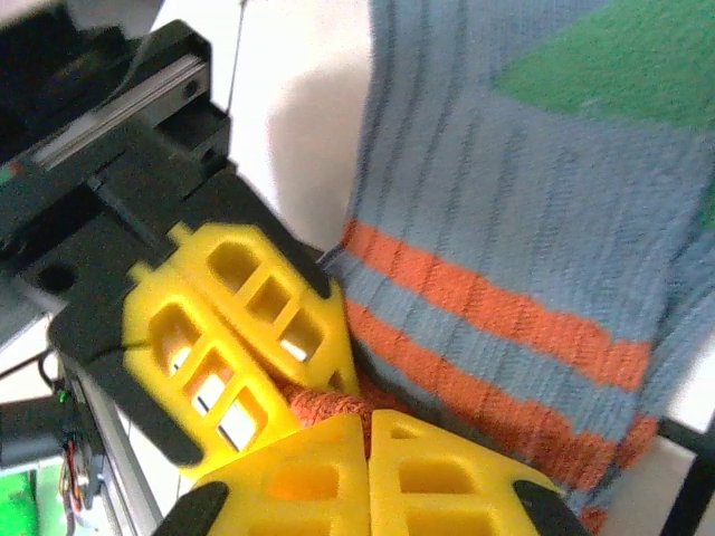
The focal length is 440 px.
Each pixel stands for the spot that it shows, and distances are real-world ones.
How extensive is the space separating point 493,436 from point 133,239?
0.277 feet

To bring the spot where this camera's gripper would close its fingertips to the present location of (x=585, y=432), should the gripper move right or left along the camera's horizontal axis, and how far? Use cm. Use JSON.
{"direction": "right", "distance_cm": 3.9}

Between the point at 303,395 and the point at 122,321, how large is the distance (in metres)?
0.041

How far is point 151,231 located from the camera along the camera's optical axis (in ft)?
0.297

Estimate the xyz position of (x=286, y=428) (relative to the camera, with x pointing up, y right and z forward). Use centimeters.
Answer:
(-3.4, -1.6, 9.7)

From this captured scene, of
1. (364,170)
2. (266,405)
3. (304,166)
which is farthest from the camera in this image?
(304,166)

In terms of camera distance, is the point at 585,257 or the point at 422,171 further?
the point at 422,171

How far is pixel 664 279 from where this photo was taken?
0.247 ft

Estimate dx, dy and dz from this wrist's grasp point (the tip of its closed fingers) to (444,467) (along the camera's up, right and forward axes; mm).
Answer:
(3, 12, -23)

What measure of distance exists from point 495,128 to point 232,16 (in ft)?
0.515

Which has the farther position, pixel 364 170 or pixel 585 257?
pixel 364 170

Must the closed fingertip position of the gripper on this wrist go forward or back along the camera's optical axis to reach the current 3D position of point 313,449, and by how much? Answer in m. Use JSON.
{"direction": "back", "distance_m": 0.020}

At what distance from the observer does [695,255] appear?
0.072 metres

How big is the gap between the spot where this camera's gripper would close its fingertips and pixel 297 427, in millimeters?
16

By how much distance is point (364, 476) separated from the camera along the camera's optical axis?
64mm

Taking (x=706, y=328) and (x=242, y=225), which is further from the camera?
(x=242, y=225)

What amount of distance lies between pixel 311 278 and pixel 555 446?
64 millimetres

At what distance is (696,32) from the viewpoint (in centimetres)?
7.2

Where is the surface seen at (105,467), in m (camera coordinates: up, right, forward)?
(-0.171, -0.222, 0.385)

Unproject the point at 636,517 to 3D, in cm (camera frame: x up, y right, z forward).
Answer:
(-4.4, 5.1, 7.9)

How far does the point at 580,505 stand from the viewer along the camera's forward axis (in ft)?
0.262

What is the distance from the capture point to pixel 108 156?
0.090 metres

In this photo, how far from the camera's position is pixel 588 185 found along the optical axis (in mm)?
85

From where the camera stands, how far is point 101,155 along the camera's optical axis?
90 mm

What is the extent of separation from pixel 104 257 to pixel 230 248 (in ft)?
0.084

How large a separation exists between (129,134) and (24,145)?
0.75 inches

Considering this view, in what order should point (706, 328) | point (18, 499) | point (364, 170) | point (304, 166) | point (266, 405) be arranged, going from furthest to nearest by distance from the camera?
point (18, 499) > point (304, 166) > point (364, 170) > point (266, 405) > point (706, 328)
